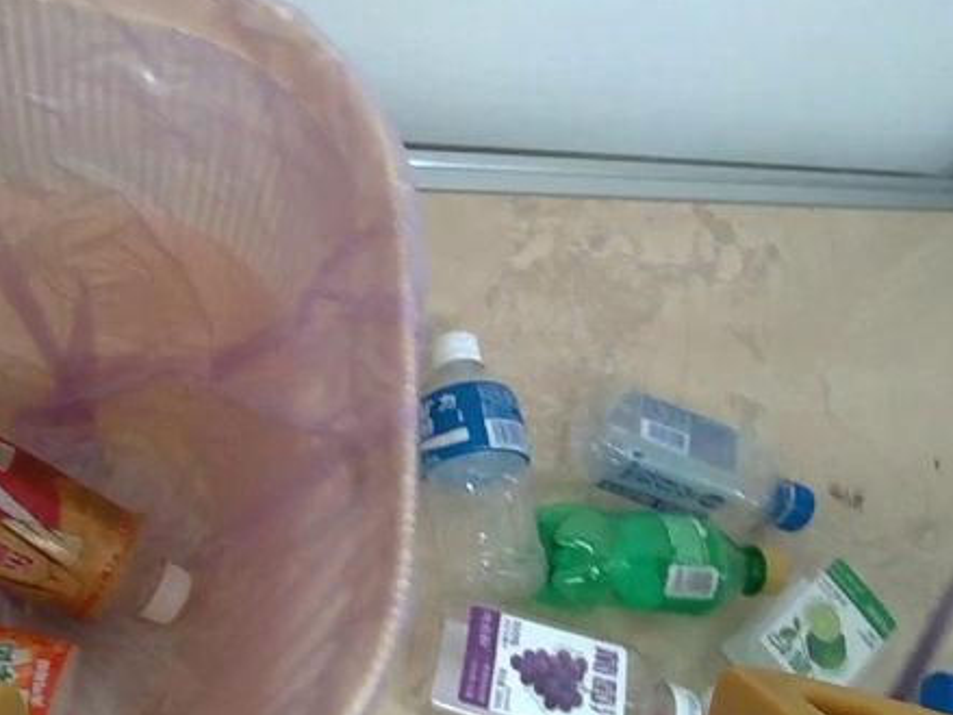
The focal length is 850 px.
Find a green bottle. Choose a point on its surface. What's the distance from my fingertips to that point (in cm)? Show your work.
Where the fingertips would meet: pixel (361, 712), depth: about 9.4 cm
Green bottle: pixel (634, 559), depth: about 47.7 cm
Ahead = object depth - fingertip depth = 47.7 - 9.4 = 38.3 cm
Right of the fingertips: about 15.8 cm
Down from the fingertips: about 5.4 cm
Distance = sqrt(ahead^2 + right^2 + down^2) = sqrt(38.3^2 + 15.8^2 + 5.4^2) = 41.8 cm
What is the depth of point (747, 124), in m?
0.778
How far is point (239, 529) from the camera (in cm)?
40.5
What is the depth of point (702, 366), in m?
0.632
